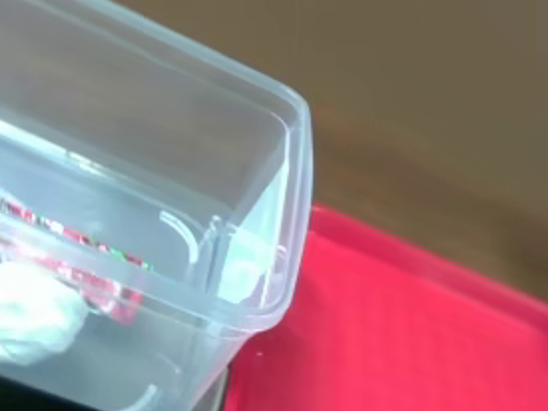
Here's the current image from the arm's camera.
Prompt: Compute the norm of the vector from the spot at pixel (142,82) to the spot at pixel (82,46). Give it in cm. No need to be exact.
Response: 4 cm

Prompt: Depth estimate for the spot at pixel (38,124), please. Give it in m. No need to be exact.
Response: 0.38 m

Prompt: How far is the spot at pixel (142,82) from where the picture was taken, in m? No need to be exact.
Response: 0.36 m

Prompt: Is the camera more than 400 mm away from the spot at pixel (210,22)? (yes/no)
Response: Yes

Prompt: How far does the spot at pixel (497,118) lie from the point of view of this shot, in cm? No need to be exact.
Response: 63 cm

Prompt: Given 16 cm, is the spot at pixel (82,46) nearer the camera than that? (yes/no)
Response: No

